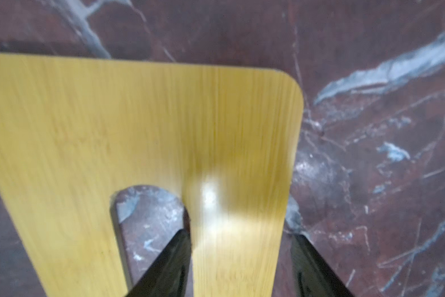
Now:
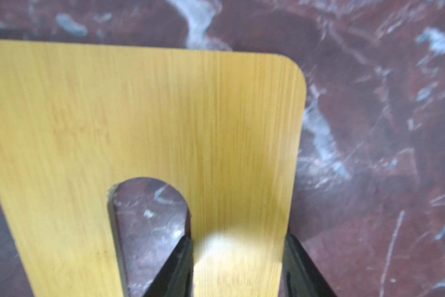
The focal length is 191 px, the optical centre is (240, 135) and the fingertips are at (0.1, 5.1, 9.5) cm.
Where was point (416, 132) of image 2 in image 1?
[370, 215]
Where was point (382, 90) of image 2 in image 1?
[345, 183]
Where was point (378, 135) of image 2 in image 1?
[339, 215]
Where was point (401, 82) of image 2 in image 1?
[361, 178]
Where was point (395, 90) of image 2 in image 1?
[356, 184]
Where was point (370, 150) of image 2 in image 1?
[331, 225]
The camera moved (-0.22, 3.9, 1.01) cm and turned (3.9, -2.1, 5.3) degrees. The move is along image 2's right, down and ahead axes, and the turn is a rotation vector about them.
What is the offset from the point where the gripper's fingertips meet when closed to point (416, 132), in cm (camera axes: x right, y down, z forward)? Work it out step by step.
Match in image 1: (370, 215)
Lens distortion: small, but non-square pixels can throw off triangulation
Estimated depth ≈ 8.2 cm
Right of the camera = (x − centre x) × depth / focal length = (416 − 240) × 8.2 / 191 = 7.6 cm
Down from the camera = (y − centre y) × depth / focal length = (132 − 135) × 8.2 / 191 = -0.1 cm
Offset = (right, down, depth) − fingertips = (7.6, -0.1, 8.2) − (0.1, 5.1, 9.5) = (7.5, -5.2, -1.3) cm
Between the fingers? no
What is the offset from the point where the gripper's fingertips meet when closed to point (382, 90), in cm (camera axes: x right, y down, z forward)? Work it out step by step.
Match in image 1: (345, 183)
Lens distortion: small
Corrected for the turn = (345, 183) rotated by (-3.9, 2.1, -5.3) degrees = (361, 188)
Parallax in y = 188 − 90 = 98 px
Pixels from centre = 188 − 135 = 53 px
Depth = (focal length × move down − pixels from centre × move ahead) / parallax = (191 × 3.9 − 53 × 1.01) / 98 = (744.9 − 53.53) / 98 = 691.37 / 98 = 7.1 cm
Right of the camera ≈ 5.3 cm
Down from the camera ≈ -1.5 cm
Offset = (right, down, depth) − fingertips = (5.3, -1.5, 7.1) − (0.1, 5.1, 9.5) = (5.2, -6.6, -2.4) cm
Between the fingers? no
